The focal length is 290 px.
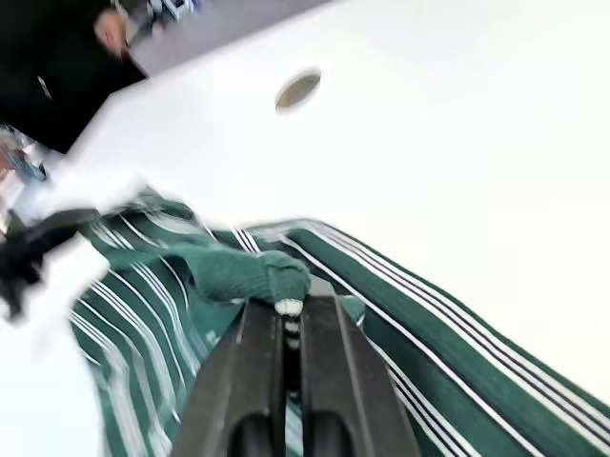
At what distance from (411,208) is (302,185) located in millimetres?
99

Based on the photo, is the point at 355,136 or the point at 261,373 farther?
the point at 355,136

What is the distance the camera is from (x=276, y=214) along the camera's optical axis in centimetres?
25.1

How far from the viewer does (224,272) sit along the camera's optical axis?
0.083m

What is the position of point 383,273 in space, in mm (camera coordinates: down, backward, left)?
(17, -179, -50)

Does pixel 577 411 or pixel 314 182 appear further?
pixel 314 182

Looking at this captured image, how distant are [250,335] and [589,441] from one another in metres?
0.147

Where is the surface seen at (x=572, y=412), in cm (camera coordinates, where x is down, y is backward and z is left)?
(6.9, -11.8, -11.3)

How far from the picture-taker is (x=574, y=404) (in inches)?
4.68

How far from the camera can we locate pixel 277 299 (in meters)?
0.073

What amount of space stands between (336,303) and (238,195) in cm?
23.8

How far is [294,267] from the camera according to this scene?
0.267 feet

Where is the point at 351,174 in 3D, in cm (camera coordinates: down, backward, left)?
(-5.8, -23.3, -3.9)

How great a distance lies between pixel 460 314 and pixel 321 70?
11.79 inches

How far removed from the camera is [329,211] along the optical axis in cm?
22.6

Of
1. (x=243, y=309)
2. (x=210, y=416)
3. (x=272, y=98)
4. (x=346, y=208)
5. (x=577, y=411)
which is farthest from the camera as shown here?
(x=272, y=98)

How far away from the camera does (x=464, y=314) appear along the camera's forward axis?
0.484 feet

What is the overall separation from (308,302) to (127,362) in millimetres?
245

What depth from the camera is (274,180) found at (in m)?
0.277

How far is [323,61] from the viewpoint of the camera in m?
0.332

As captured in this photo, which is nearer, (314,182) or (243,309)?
(243,309)

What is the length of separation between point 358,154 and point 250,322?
20.4cm

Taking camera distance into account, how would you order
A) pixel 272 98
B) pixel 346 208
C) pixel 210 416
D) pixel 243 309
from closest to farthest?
pixel 210 416
pixel 243 309
pixel 346 208
pixel 272 98
